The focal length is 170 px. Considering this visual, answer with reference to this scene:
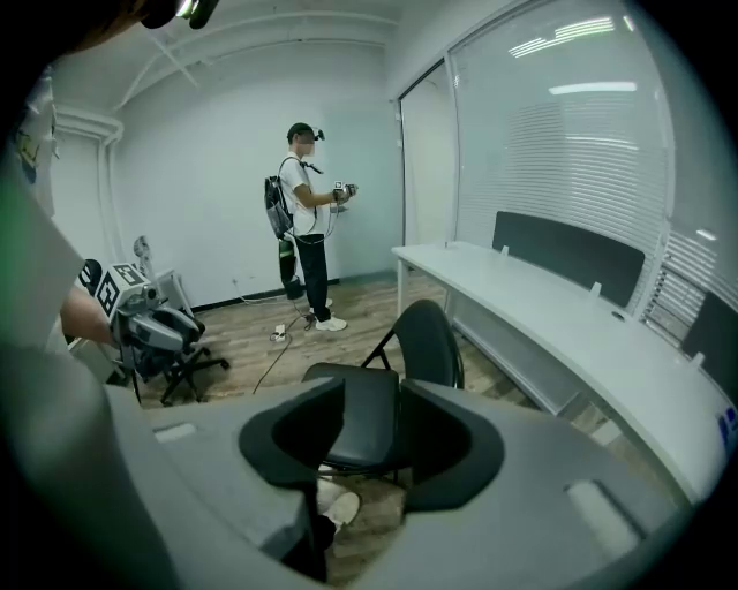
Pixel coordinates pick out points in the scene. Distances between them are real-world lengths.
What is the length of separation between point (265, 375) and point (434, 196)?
2043 millimetres

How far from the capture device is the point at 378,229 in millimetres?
2099

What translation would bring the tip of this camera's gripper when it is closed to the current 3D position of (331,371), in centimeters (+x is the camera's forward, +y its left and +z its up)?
(59.1, 16.3, -28.2)

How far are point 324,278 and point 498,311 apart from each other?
4.139ft

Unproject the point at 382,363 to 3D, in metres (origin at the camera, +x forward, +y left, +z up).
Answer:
(1.201, -0.079, -0.507)

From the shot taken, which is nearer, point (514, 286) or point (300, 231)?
point (514, 286)

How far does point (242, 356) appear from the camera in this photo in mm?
1250

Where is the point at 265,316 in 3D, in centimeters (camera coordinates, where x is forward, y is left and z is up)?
(178.8, 119.4, -26.1)

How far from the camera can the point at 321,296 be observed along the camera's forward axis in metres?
1.448

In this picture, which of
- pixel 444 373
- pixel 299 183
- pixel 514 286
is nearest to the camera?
pixel 444 373

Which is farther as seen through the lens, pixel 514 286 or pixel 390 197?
pixel 390 197

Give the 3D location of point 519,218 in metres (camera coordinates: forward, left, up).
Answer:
(0.725, -0.796, 0.403)

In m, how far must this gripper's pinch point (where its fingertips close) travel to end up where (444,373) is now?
0.220

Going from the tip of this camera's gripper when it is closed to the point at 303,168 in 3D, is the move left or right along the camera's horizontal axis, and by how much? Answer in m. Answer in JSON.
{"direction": "left", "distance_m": 0.467}

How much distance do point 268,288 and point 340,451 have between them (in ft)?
7.193

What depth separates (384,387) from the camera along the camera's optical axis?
626mm

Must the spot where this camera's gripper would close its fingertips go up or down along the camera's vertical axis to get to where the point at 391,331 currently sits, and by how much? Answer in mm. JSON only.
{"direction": "down", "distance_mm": 86}

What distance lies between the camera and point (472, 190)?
1001mm

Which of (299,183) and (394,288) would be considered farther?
(394,288)

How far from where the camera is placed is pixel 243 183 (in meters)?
1.518

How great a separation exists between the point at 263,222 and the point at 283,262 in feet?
3.496

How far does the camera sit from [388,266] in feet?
7.678

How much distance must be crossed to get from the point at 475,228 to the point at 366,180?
1386 mm

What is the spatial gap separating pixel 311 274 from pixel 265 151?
62.51 inches

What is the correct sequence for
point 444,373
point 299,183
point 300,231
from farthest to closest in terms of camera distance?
point 300,231
point 299,183
point 444,373

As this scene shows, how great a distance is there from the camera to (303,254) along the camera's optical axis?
1.283m

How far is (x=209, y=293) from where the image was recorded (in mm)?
1886
